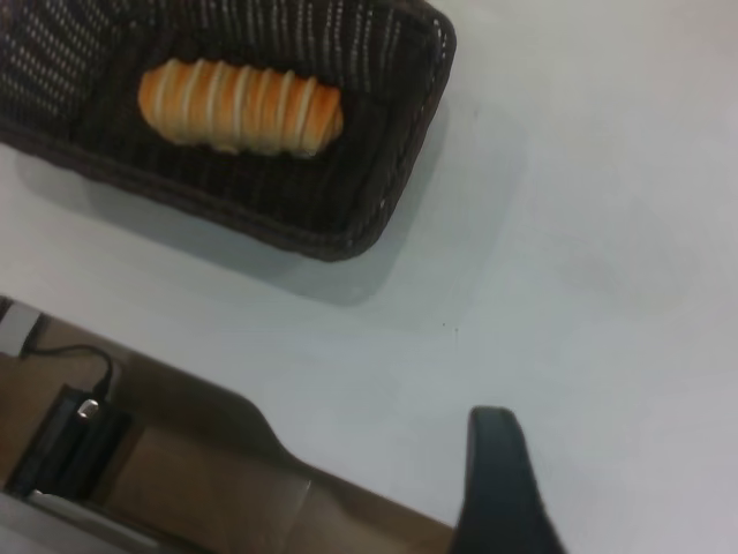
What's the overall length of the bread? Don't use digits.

Six inches.

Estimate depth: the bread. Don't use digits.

Nineteen inches.

